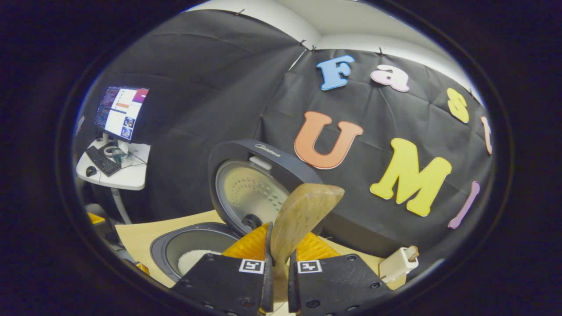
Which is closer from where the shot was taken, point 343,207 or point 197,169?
point 343,207

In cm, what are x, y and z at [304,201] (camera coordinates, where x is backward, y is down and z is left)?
(-8.2, 2.0, -1.5)

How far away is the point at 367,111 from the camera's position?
56.8 centimetres

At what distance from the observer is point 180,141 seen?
0.779 m

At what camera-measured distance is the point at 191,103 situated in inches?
28.34

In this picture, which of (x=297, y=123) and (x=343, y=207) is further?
(x=297, y=123)

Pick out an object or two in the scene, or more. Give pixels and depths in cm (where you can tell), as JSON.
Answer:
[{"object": "small white box", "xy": [397, 263]}, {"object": "wooden spoon", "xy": [298, 219], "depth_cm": 8.3}]

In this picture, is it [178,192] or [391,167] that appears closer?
[391,167]

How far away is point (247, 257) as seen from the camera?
0.081 m

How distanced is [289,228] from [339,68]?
1.064 metres

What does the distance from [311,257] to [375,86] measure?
2.952ft

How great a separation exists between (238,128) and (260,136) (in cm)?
15.8

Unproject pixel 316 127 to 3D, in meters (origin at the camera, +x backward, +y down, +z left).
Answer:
(-0.716, -0.266, -0.203)

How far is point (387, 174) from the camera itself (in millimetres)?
489

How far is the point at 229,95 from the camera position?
29.85 inches

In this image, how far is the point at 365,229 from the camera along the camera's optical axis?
1.676 feet

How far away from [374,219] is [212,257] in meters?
0.649

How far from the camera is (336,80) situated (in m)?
0.672
